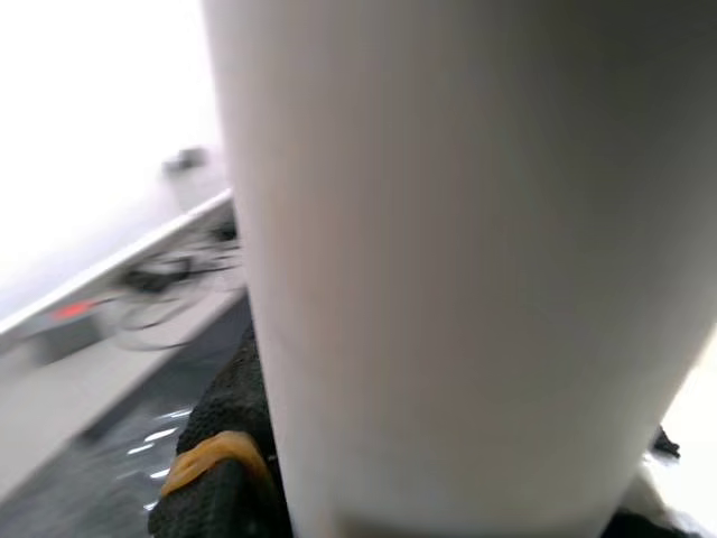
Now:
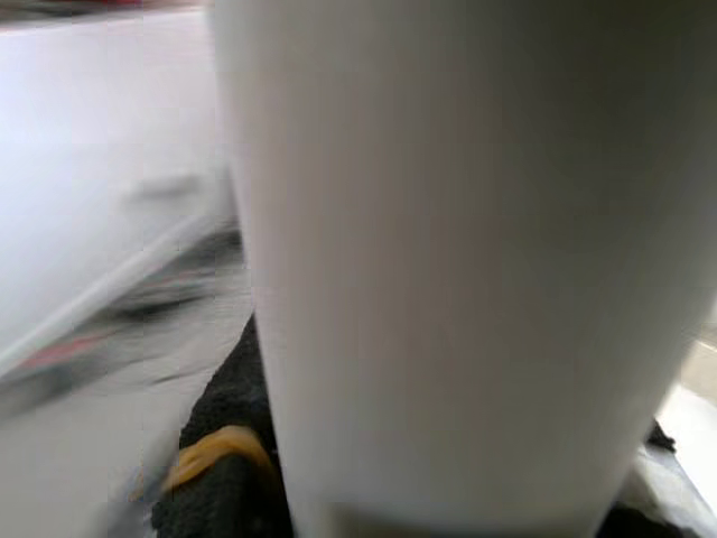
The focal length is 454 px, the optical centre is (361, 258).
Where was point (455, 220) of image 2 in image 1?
out of view
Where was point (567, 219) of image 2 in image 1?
out of view
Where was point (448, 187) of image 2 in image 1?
out of view
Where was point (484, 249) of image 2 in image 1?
out of view
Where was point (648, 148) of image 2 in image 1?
out of view
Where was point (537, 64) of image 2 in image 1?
out of view
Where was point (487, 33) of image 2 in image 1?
out of view
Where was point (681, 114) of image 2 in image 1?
out of view
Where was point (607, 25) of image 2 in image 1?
out of view
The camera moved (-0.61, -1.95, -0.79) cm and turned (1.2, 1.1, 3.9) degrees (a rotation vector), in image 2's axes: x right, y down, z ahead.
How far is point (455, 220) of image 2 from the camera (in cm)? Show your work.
Same point in image 1: out of view, so can't triangulate
Estimated depth ≈ 4.2 cm
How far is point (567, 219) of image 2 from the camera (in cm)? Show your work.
Same point in image 1: out of view, so can't triangulate
Estimated depth ≈ 4.1 cm
